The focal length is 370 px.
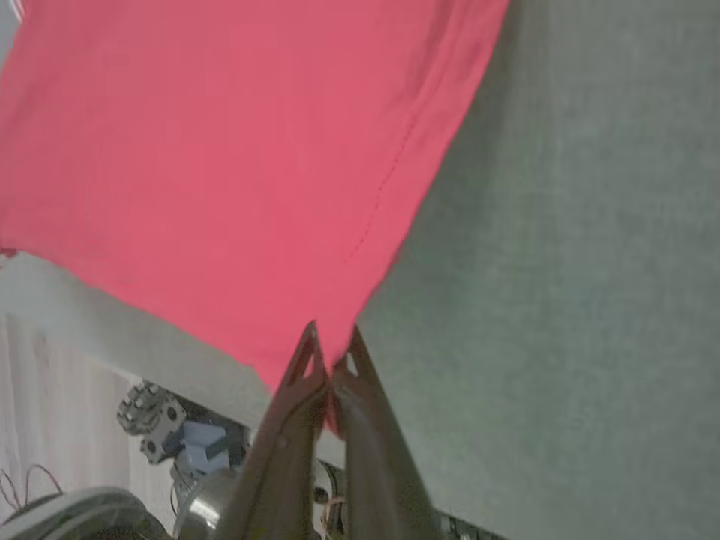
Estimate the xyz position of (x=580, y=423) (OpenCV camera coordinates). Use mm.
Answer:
(98, 68, 167)

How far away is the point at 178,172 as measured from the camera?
218 mm

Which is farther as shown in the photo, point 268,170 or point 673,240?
point 268,170

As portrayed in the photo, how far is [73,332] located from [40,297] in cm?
6.4

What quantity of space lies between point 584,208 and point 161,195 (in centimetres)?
22.4

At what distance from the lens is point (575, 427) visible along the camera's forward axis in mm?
168

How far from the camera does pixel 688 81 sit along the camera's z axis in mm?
140

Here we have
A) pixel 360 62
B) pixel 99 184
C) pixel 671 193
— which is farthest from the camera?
pixel 99 184

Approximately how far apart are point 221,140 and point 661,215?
0.207m

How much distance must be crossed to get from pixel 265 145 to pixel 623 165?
0.527 ft

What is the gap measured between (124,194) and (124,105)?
0.055m

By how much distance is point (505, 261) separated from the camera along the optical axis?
17.1 cm

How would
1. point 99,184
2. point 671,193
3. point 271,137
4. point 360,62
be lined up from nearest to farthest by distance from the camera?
point 671,193 < point 360,62 < point 271,137 < point 99,184

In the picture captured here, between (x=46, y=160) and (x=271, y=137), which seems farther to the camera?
(x=46, y=160)

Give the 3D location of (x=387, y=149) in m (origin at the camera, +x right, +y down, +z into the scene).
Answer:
(0.012, -0.054, 0.172)

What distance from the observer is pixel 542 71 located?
0.515 ft

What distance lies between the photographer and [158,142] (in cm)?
22.0

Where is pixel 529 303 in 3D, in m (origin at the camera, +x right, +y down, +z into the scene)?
(0.074, 0.015, 0.169)

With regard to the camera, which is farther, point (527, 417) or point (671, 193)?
point (527, 417)

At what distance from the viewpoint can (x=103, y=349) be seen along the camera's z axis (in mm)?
338

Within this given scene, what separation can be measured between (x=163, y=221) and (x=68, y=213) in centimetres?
7.3

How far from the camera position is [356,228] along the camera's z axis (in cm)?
17.9

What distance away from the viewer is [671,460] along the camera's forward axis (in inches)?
6.07
